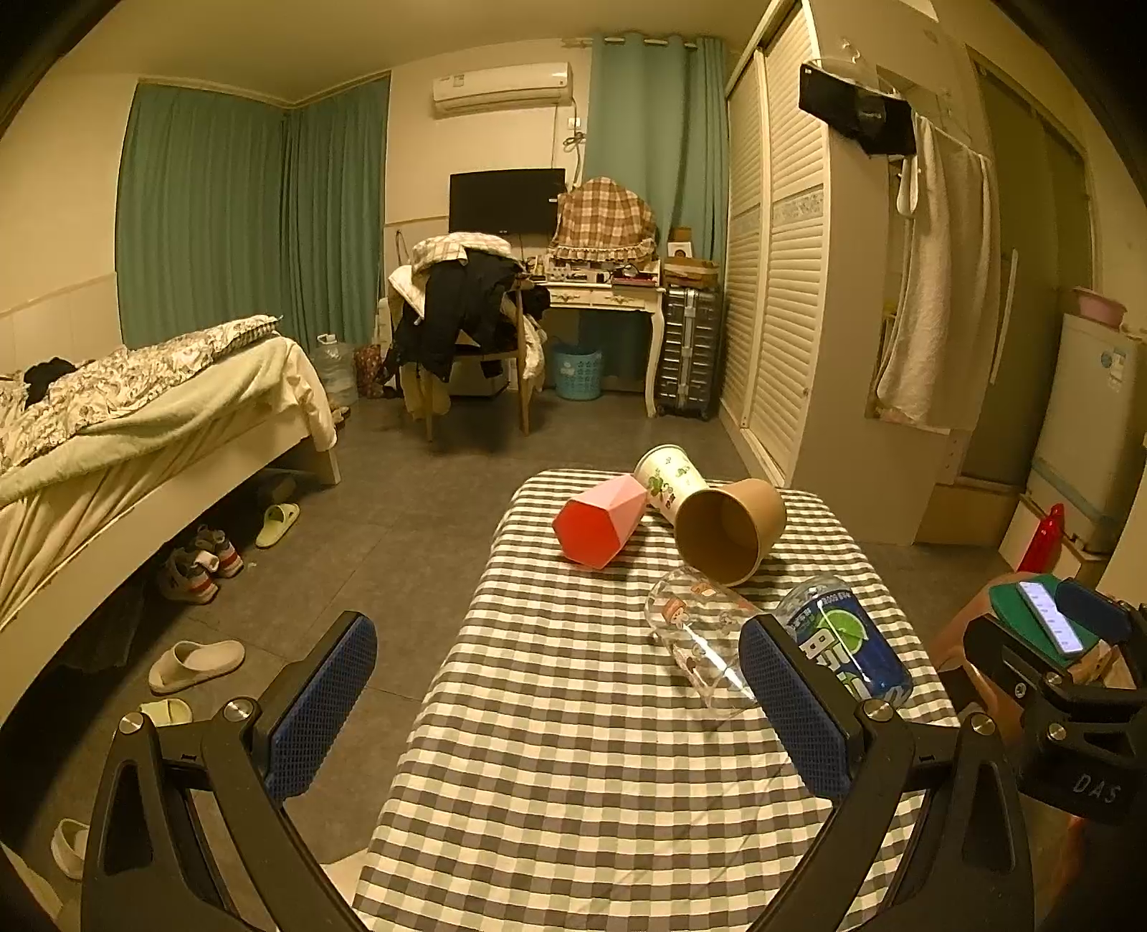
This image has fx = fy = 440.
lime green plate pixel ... not in frame
pixel of the white printed cup ... (667, 483)
the wardrobe depth value ... 124 cm
the red faceted cup aperture needed ... 6 cm
